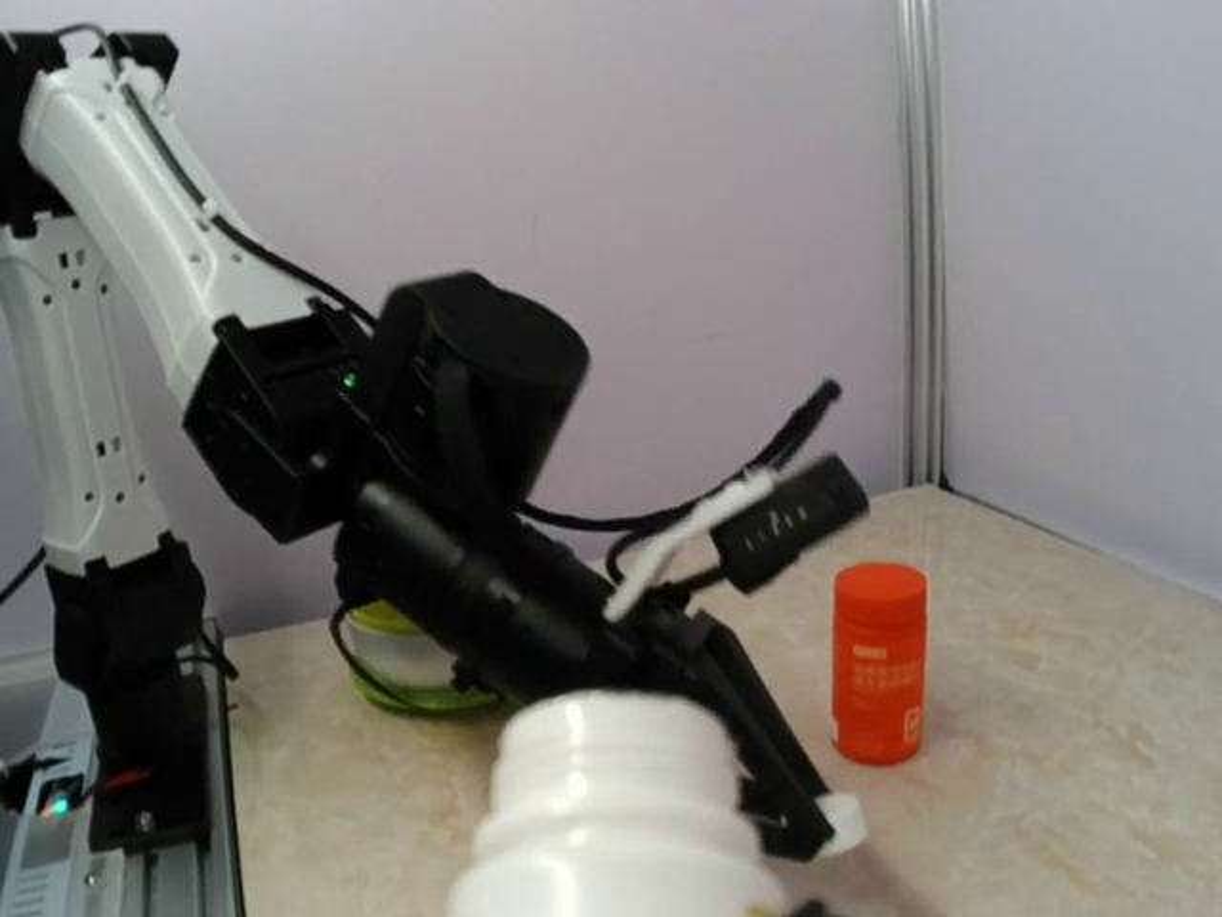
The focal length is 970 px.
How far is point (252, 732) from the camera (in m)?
0.615
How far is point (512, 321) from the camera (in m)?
0.323
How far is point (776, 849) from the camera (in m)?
0.320
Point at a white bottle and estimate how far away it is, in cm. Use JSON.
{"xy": [613, 820], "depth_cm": 8.0}
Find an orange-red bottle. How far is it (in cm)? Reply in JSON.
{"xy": [881, 629], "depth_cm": 50.8}
